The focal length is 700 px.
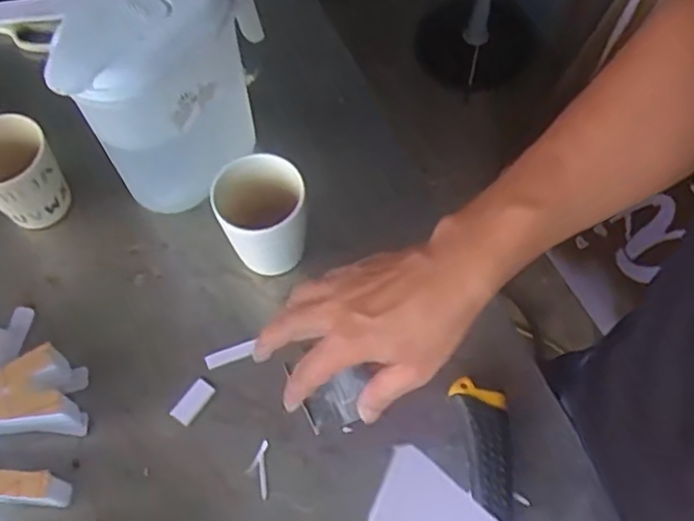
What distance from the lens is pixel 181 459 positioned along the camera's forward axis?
55.5cm

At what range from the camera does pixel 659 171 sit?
413 mm

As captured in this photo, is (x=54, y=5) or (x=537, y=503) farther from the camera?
(x=54, y=5)

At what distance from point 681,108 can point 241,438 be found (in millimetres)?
391

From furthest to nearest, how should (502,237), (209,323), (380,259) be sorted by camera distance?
(209,323) > (380,259) > (502,237)

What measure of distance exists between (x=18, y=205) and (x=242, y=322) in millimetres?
229

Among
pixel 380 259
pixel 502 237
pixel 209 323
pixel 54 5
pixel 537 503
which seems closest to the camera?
pixel 502 237

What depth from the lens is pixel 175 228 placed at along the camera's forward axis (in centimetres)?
66.1

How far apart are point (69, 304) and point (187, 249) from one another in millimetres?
115

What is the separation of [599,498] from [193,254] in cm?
39.3

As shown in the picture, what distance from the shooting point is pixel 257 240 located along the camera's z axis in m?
0.554

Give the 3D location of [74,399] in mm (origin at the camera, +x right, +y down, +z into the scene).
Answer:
(-228, 116, 581)

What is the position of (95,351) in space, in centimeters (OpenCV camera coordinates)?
(-21.8, 7.9, 60.3)

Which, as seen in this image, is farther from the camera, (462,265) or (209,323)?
(209,323)

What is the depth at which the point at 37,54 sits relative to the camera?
2.615 ft

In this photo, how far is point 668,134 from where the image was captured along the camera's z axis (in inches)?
15.77

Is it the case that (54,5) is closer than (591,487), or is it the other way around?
(591,487)

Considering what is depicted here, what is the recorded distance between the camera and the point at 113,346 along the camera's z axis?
1.987 feet

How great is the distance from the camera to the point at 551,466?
53.7cm

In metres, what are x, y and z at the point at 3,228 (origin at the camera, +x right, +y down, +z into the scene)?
(-0.322, -0.030, 0.654)

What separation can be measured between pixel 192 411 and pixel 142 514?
3.40 inches

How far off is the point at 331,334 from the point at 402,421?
0.158 metres

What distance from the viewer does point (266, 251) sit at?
1.897 ft
